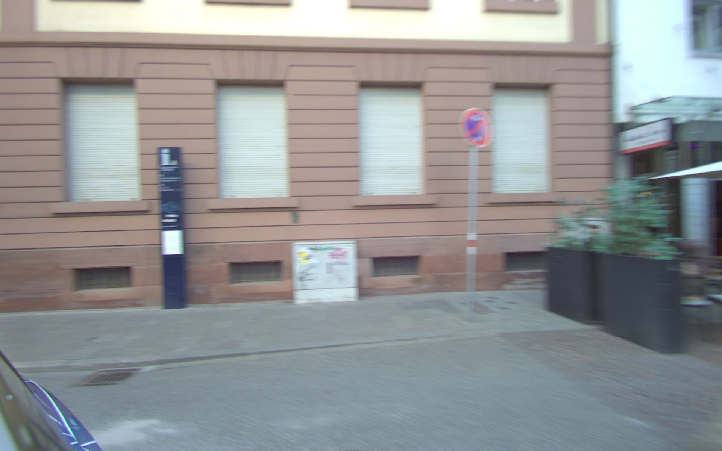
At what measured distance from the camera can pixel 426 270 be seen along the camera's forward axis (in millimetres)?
7238

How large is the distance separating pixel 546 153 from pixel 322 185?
4.72 m

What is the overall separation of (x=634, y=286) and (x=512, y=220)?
127 inches

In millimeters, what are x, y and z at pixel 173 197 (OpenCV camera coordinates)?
(-3155, -444, 6508)

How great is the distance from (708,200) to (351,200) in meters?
7.66

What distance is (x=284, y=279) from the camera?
6952 mm

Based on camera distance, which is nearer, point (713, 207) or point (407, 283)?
point (407, 283)

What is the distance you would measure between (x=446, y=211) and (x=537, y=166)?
2242 mm

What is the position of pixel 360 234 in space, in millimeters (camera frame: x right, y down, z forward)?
(100, 198, 7171)

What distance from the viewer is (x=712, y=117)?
7996 millimetres

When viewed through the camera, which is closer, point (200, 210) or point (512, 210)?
point (200, 210)

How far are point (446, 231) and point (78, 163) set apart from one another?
6.99 meters

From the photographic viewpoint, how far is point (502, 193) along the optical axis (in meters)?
7.38

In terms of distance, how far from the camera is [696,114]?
26.0 feet

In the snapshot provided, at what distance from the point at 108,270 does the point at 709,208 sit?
1217 centimetres

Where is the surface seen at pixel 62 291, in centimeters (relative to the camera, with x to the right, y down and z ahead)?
(-514, 114, 658)

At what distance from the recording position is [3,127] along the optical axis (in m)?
6.57

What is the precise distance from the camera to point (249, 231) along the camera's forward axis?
6969 millimetres

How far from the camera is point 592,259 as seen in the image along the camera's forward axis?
5.02 m

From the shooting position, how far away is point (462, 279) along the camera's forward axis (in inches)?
289

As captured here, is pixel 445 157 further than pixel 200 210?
Yes
